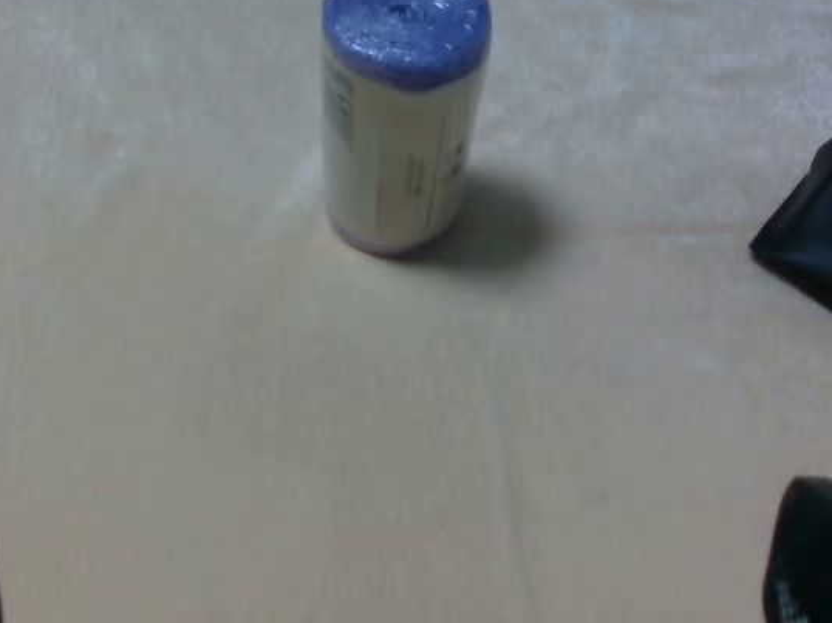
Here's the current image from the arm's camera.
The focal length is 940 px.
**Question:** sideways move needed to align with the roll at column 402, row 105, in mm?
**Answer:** right 18 millimeters

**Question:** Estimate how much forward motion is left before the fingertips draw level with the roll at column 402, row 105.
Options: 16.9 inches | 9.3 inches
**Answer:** 9.3 inches

